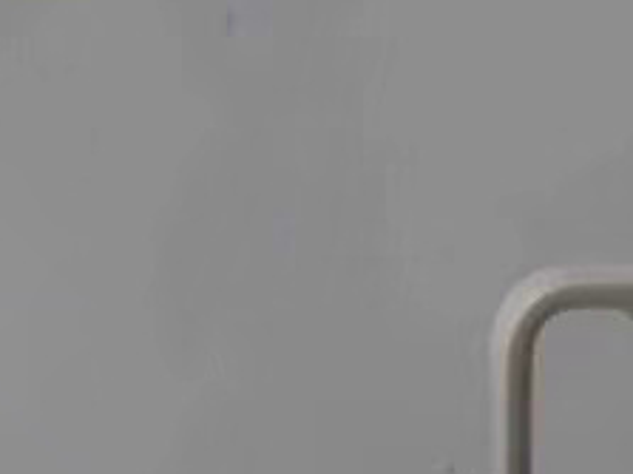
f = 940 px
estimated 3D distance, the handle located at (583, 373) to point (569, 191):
0.095 m
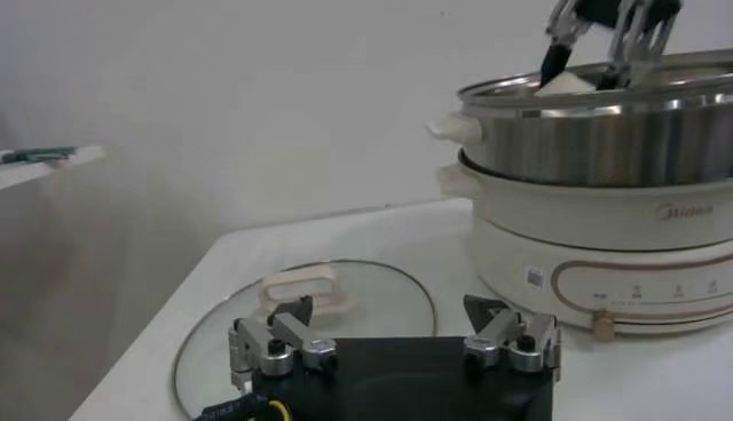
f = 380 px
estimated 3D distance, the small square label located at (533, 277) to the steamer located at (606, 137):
0.144 m
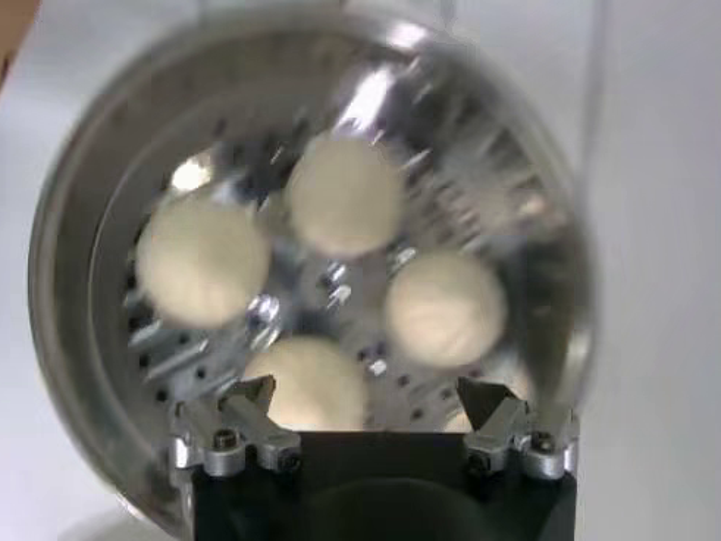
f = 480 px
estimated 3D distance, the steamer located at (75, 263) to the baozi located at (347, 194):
0.155 m
